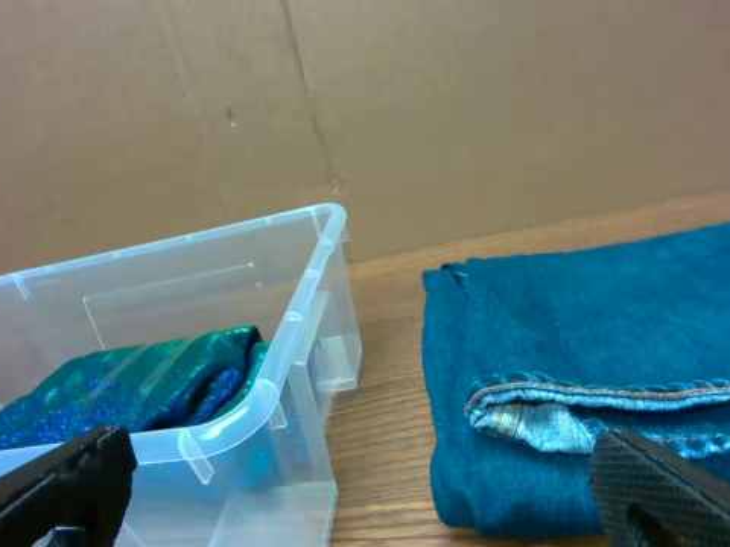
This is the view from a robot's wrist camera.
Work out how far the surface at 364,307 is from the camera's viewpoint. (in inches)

Approximately 21.1 inches.

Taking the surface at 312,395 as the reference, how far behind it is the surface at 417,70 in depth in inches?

Approximately 10.8 inches.

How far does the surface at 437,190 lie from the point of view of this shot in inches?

Approximately 24.0 inches.

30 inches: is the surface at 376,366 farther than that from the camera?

Nope.

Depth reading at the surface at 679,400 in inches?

Approximately 10.0 inches.

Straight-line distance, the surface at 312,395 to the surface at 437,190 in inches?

Approximately 15.4 inches.

